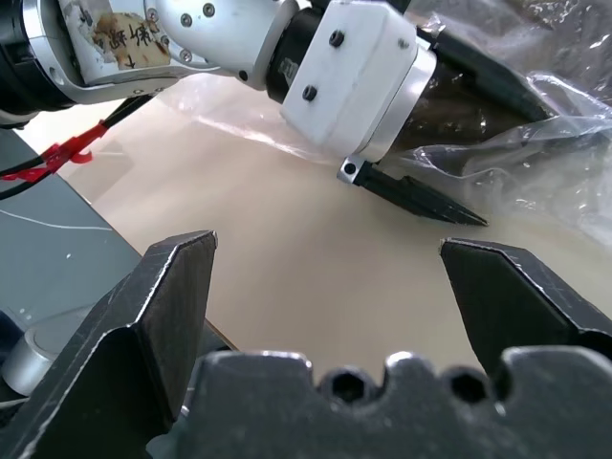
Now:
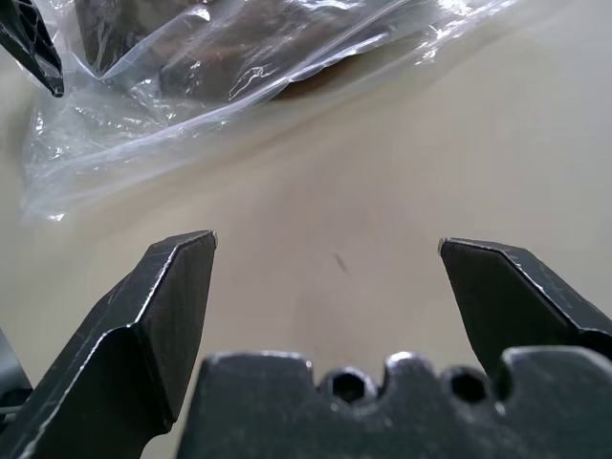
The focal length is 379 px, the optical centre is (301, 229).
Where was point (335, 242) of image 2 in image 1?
hidden
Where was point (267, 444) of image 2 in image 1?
on the gripper
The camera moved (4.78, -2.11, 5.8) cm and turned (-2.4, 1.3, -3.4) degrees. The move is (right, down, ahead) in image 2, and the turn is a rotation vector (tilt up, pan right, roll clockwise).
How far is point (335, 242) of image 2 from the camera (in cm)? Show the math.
Same point in image 1: hidden, so can't triangulate
Depth ≈ 16.4 cm
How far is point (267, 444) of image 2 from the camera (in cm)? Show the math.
Same point in image 1: it moves with the camera, so can't triangulate
Depth ≈ 4.3 cm
